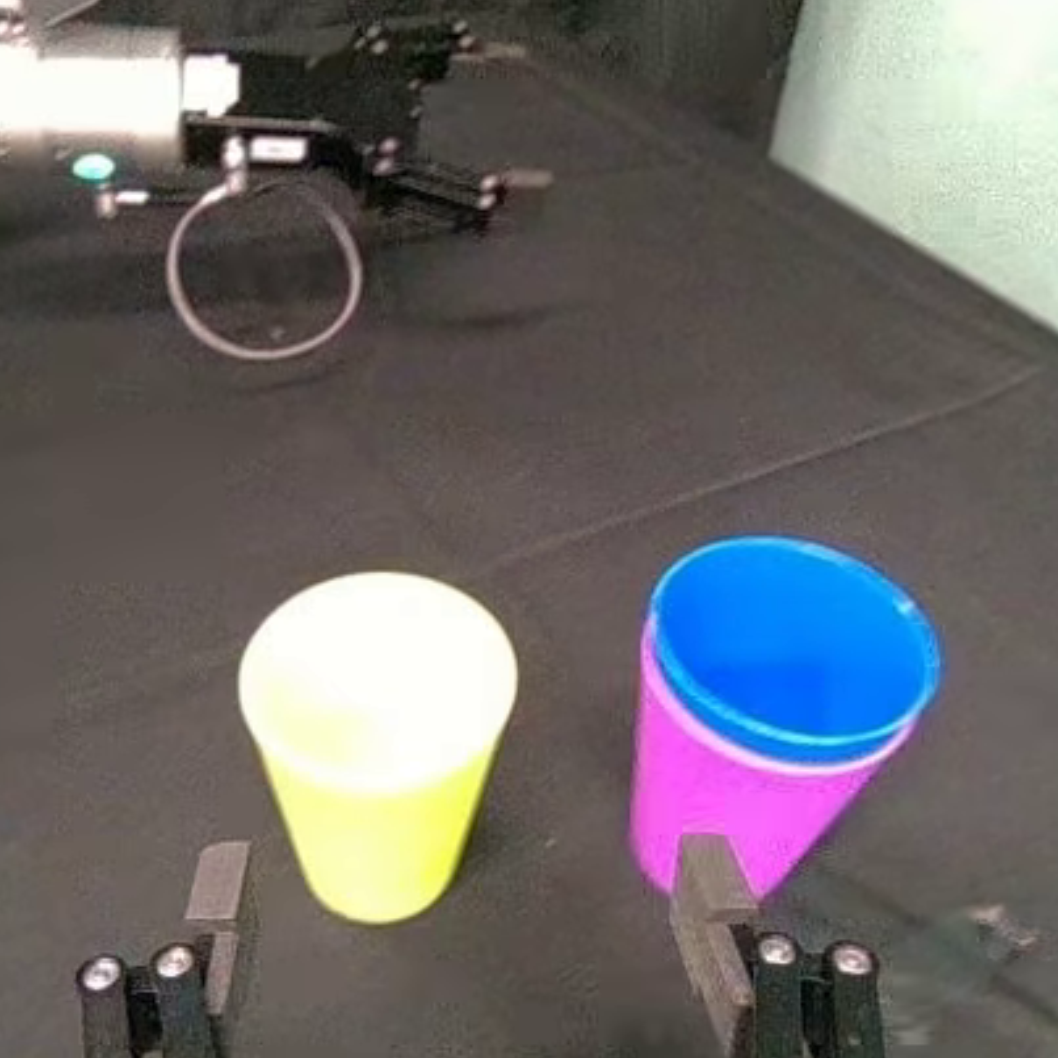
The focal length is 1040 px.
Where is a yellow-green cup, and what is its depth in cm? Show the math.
Position in the image: (379, 678)
Endpoints: (309, 883), (414, 575)
Size in pixels = √((414 − 309)² + (883 − 575)²) = 325 px
Actual size ≈ 8.8 cm
Depth = focal length × actual size ÷ size in pixels = 1040 × 8.8 ÷ 325 = 28.2 cm
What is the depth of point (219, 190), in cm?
42.0
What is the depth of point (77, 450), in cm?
43.3
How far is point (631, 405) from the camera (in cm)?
46.1
